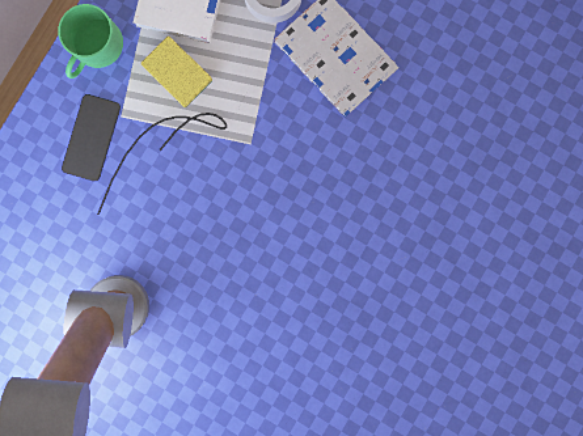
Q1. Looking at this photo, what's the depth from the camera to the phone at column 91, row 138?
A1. 140cm

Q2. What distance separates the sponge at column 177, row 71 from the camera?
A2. 139cm

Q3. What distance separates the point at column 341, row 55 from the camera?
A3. 140cm

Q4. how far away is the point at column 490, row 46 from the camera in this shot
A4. 143cm

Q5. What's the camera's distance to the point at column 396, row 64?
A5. 140cm

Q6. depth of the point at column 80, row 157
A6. 140cm

